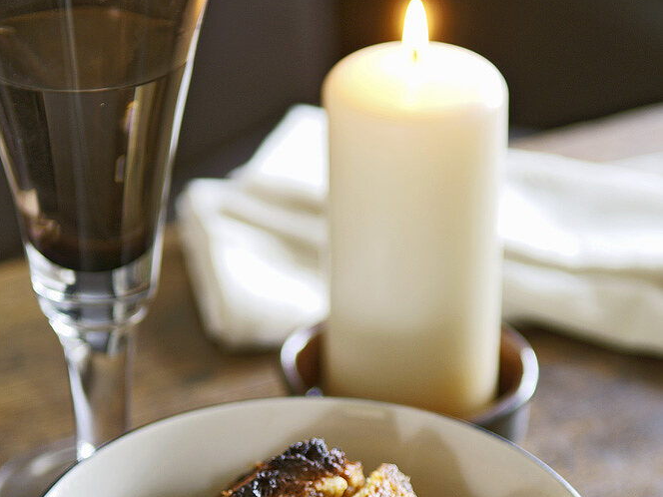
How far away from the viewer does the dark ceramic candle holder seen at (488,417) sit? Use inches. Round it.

21 in.

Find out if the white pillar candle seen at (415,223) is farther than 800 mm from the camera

No.

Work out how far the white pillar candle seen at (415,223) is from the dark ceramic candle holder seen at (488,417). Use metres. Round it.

0.07 m.

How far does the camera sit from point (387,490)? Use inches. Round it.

19 in.

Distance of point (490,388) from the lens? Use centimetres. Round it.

57 cm.

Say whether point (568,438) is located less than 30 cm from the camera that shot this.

No.

